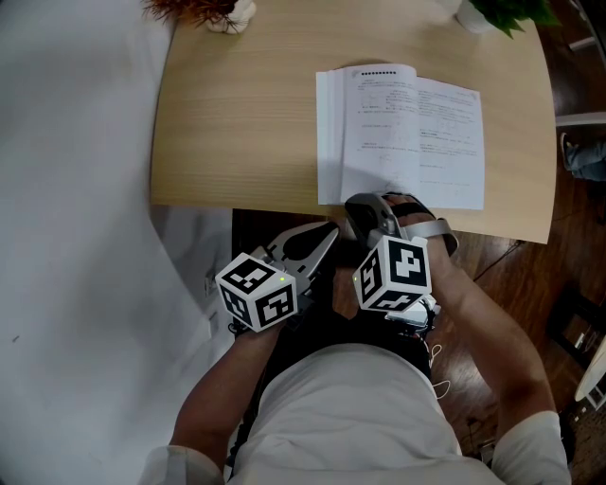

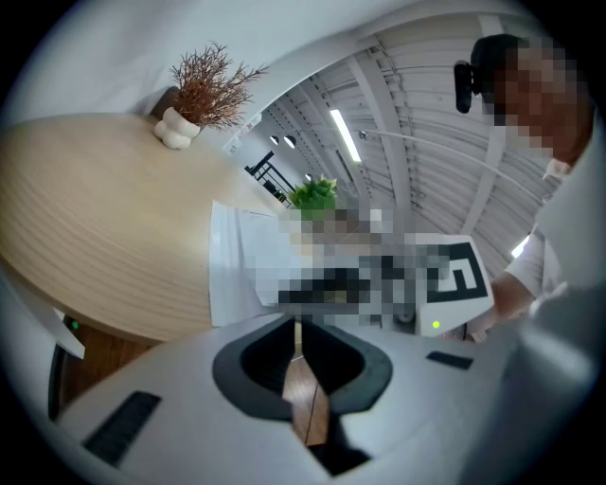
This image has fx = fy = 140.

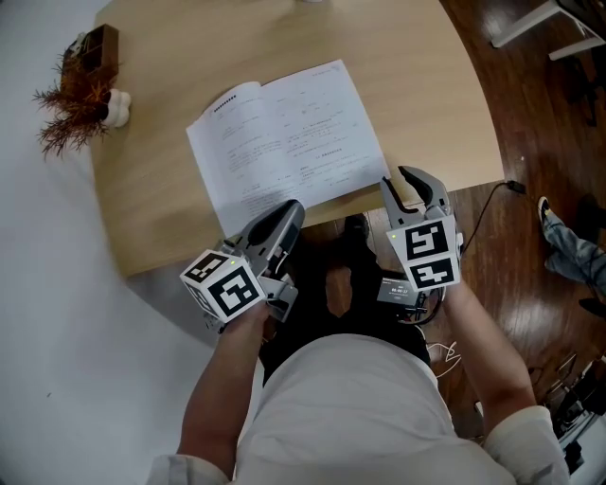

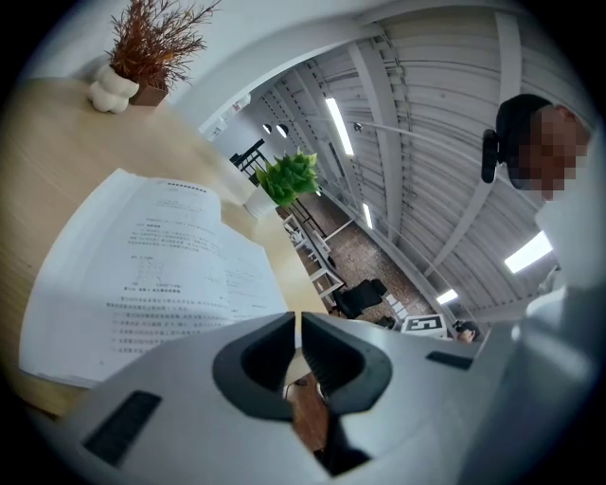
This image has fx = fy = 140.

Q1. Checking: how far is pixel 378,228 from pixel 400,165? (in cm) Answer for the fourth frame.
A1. Measured in 3D, the distance from pixel 378,228 to pixel 400,165 is 226.7 cm.

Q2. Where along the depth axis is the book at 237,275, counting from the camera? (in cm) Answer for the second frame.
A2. The distance between the lens and the book at 237,275 is 18.6 cm.

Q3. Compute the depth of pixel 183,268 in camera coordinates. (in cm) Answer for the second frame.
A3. Pixel 183,268 is at a depth of 12.7 cm.

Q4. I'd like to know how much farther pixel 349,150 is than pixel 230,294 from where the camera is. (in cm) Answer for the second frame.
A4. Measured from the camera, pixel 349,150 sits behind pixel 230,294 by 238.5 cm.

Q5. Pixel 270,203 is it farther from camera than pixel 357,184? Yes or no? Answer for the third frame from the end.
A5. no

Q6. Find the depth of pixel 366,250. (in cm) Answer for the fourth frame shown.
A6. The distance from the camera to pixel 366,250 is 424.0 cm.

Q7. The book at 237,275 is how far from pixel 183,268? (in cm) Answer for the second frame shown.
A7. Measured point to point, pixel 183,268 and the book at 237,275 are 7.4 cm apart.

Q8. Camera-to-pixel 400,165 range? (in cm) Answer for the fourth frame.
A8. Pixel 400,165 appears at a camera distance of 217.3 cm.

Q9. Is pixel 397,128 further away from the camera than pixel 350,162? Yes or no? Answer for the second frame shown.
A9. no

